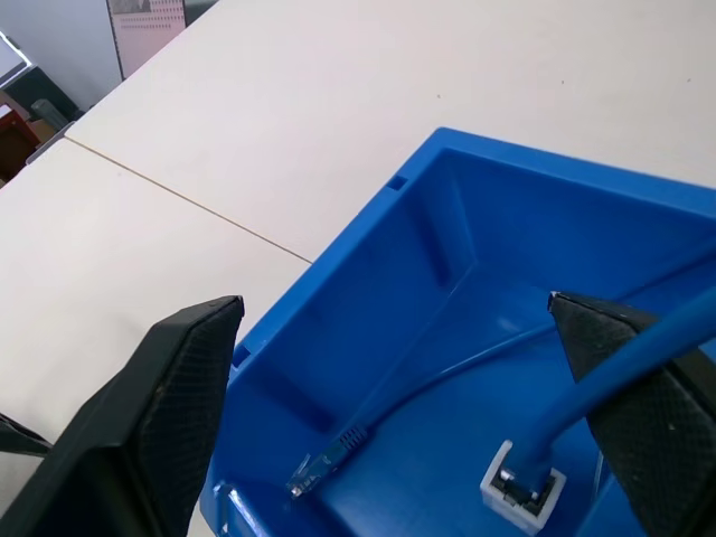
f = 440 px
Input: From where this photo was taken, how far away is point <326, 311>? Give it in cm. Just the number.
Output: 17.6
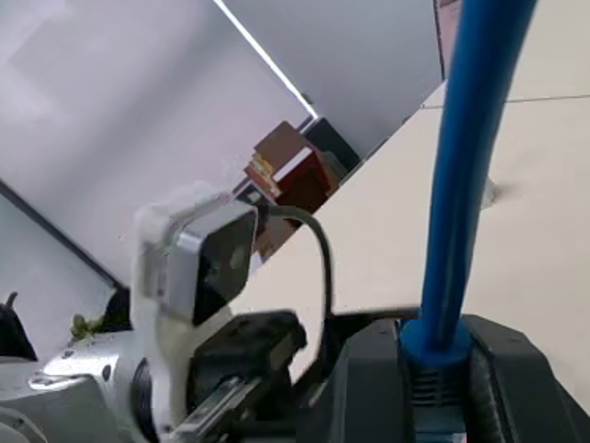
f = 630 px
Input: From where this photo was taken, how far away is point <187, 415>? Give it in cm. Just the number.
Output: 24.3
